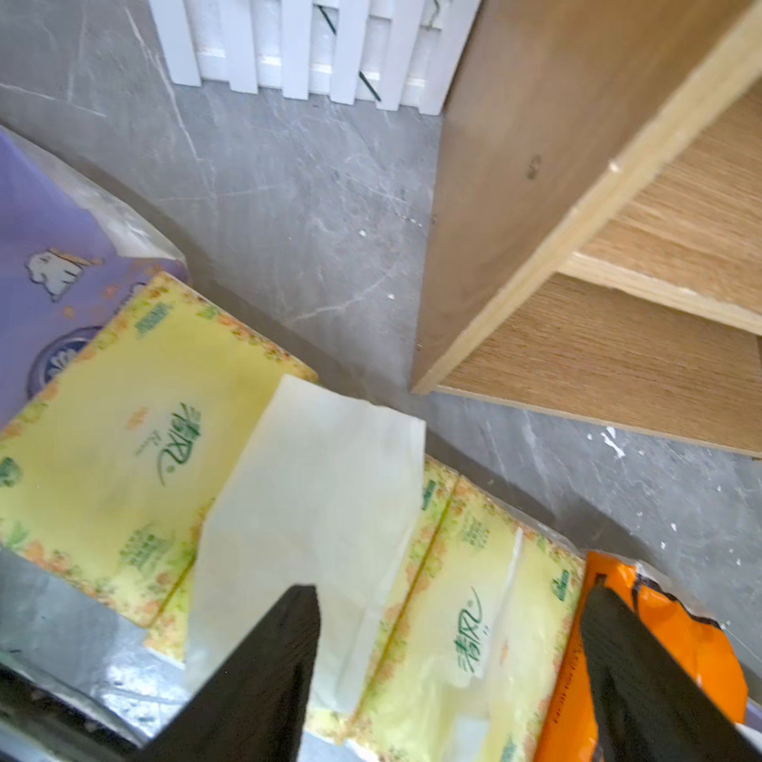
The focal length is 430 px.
Query: The tissue packs at (108,449) - right of the hand or not? Return JSON.
Result: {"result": false}
Query: How far ahead of your fingertips is the tissue packs at (108,449), counting only the way the gripper faces, in mm? Return JSON.
Result: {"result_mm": 82}
